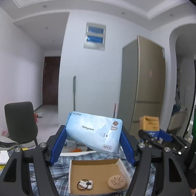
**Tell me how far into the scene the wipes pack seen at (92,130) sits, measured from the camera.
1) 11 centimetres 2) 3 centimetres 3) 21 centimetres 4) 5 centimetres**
1

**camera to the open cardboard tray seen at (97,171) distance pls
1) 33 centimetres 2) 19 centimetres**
1

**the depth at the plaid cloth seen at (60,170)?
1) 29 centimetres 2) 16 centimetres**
1

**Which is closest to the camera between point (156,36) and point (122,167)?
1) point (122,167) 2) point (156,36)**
1

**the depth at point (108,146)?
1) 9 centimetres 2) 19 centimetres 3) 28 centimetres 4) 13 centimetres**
1

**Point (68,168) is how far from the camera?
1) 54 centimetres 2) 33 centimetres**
2

